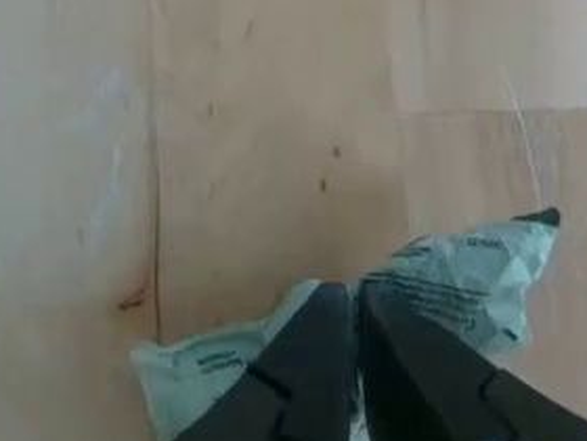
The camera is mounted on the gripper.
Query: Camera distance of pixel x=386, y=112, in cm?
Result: Depth: 12.6 cm.
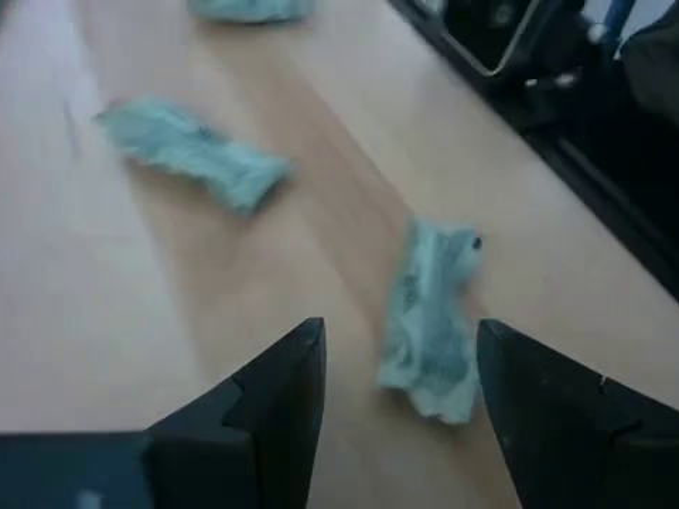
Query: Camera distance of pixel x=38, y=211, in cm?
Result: Depth: 13.2 cm.
